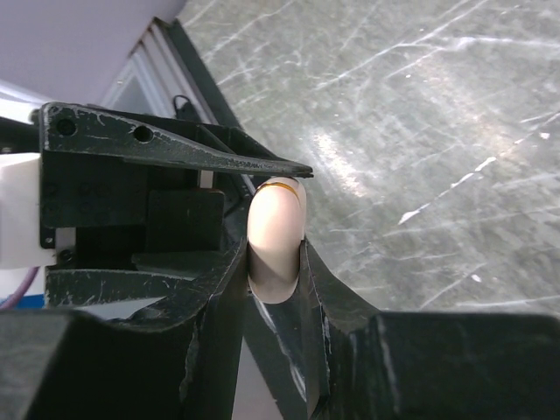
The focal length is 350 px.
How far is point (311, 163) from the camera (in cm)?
43.2
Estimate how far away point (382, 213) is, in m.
0.380
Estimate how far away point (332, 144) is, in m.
0.418
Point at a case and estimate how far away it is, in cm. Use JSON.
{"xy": [278, 236], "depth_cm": 13.6}
